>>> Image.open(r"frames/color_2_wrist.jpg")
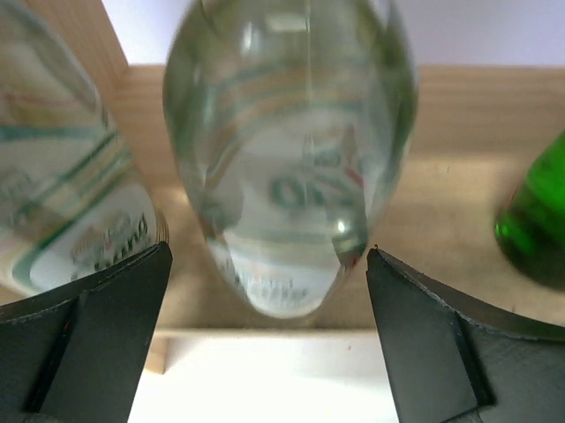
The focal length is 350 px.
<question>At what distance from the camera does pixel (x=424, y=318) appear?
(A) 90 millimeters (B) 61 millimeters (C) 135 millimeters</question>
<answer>A</answer>
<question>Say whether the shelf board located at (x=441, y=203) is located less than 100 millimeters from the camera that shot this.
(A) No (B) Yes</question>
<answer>A</answer>
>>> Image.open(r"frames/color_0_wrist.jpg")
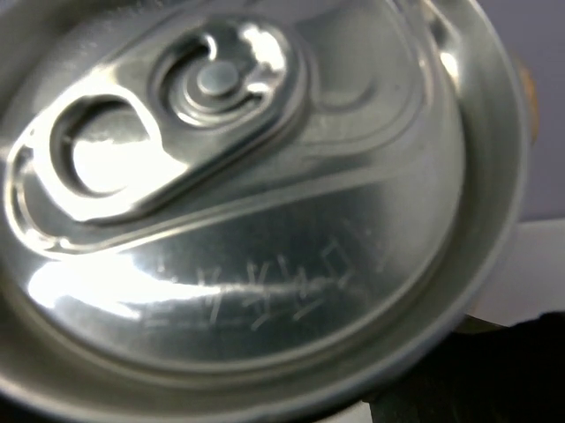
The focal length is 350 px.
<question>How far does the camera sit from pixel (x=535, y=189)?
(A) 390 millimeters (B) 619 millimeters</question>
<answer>B</answer>
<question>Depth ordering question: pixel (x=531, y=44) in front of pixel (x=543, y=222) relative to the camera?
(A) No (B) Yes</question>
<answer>B</answer>
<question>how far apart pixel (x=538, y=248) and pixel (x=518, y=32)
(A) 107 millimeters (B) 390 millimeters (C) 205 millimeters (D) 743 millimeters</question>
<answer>B</answer>
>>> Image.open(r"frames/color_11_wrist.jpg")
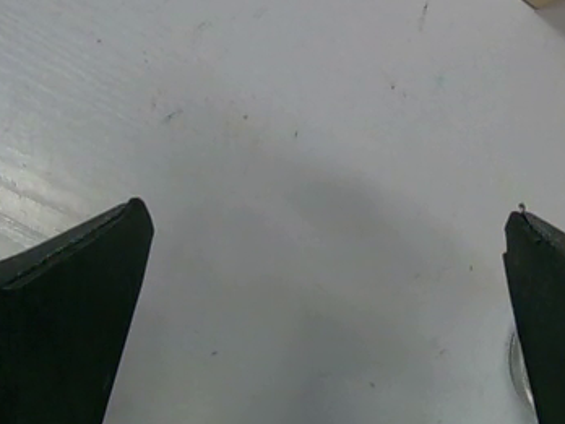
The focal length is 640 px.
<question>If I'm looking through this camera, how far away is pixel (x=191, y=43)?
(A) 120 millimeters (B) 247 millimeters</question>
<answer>B</answer>
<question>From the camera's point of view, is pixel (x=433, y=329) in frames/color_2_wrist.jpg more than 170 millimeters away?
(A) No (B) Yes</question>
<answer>A</answer>
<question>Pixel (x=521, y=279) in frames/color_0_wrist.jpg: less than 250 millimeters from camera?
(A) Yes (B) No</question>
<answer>B</answer>
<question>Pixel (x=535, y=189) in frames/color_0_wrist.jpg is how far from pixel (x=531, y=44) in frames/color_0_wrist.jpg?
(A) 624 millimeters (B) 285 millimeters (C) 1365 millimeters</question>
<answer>B</answer>
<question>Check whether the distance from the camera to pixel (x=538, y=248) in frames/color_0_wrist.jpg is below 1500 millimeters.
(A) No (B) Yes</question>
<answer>B</answer>
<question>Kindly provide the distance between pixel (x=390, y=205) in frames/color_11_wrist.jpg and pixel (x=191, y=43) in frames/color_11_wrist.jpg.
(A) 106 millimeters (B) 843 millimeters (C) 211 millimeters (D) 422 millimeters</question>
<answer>A</answer>
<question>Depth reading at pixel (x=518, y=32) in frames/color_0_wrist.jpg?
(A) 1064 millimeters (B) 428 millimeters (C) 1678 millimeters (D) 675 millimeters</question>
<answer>B</answer>
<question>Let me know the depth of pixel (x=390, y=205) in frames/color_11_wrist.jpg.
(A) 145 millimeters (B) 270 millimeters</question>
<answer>B</answer>
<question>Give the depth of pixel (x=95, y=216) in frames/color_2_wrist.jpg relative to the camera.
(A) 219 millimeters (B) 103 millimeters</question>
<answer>B</answer>
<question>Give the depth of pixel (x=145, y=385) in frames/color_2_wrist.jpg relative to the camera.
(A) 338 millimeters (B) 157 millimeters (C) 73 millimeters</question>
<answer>A</answer>
